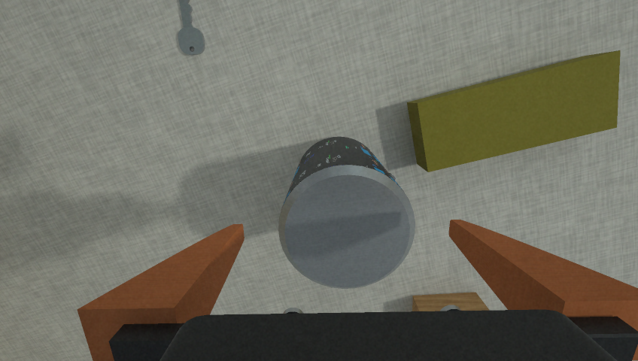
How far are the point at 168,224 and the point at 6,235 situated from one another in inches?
6.56

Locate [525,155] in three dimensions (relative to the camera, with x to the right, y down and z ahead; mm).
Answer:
(180, -21, 244)

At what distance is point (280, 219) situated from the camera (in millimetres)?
149

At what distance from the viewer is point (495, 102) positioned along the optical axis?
205mm

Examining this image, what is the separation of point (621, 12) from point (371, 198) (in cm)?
25.3

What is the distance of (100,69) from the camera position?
0.23 metres

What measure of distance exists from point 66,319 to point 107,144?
8.43 inches

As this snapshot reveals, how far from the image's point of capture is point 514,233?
0.27 metres

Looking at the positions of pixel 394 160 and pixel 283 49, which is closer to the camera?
pixel 283 49

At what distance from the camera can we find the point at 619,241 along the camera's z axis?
0.27 metres

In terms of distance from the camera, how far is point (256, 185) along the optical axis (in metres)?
0.26

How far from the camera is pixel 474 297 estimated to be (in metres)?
0.28

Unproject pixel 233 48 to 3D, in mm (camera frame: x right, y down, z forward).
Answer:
(-68, -105, 224)

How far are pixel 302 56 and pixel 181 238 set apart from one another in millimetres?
205

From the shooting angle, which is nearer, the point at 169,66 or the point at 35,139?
the point at 169,66

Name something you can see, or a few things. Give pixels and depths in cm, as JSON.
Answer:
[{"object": "can", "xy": [344, 216], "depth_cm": 14.5}, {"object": "block", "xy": [516, 111], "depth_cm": 20.6}, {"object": "key", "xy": [190, 32], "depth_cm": 21.8}]

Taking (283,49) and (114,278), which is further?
(114,278)

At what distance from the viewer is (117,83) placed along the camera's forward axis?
0.765 feet
